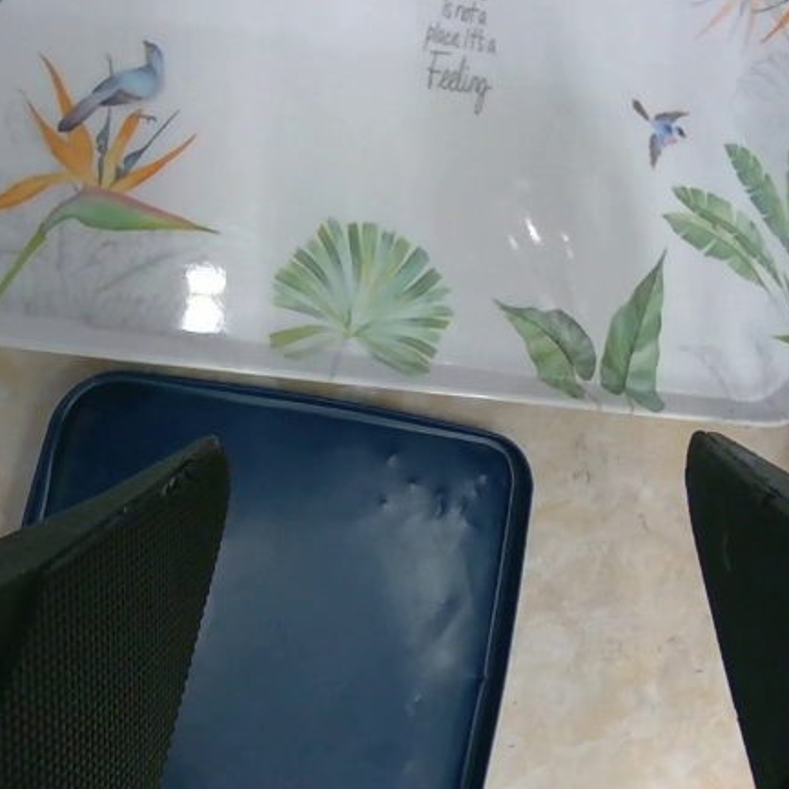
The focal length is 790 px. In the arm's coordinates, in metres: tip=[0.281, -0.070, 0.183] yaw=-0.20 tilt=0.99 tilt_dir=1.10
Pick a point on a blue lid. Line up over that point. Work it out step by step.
Blue lid: pixel (292, 587)
Going straight down, the gripper lands at: (295, 429)
Offset right in the image ≈ 0.000 m
Offset up in the image ≈ -0.061 m
Image right, in the arm's axes = (cos(yaw), sin(yaw)) = (cos(-0.20), sin(-0.20)) = (0.980, -0.199)
Image up, in the arm's axes = (-sin(yaw), cos(yaw)) = (0.199, 0.980)
Move = offset right · image right + offset up · image up = 0.000 · (0.980, -0.199) + (-0.061) · (0.199, 0.980) = (-0.012, -0.060) m
New position = tip + move = (0.281, -0.070) + (-0.012, -0.060) = (0.269, -0.130) m
Length of the move = √((-0.012)² + (-0.060)²) = 0.061 m
Lined up already (within 0.02 m)? 0.061 ≥ 0.02, so no
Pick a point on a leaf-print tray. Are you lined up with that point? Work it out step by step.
Leaf-print tray: pixel (310, 152)
Going straight down, the gripper lands at: (295, 429)
Offset right in the image ≈ 0.002 m
Offset up in the image ≈ 0.106 m
Image right, in the arm's axes = (cos(yaw), sin(yaw)) = (cos(-0.20), sin(-0.20)) = (0.980, -0.199)
Image up, in the arm's axes = (-sin(yaw), cos(yaw)) = (0.199, 0.980)
Move = offset right · image right + offset up · image up = 0.002 · (0.980, -0.199) + 0.106 · (0.199, 0.980) = (0.023, 0.103) m
New position = tip + move = (0.281, -0.070) + (0.023, 0.103) = (0.304, 0.033) m
Length of the move = √(0.023² + 0.103²) = 0.106 m
Lined up (within 0.02 m)? 0.106 ≥ 0.02, so no
